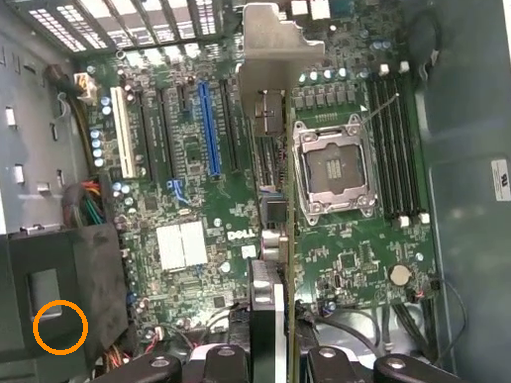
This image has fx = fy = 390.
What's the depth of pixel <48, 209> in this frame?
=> 11.4 inches
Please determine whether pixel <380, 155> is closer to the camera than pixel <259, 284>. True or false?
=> false
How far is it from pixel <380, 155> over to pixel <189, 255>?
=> 8.3 inches
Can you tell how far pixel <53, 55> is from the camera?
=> 13.3 inches
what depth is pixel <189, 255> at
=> 14.6 inches
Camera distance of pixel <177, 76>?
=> 15.1 inches
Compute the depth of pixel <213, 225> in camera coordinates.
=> 15.0 inches
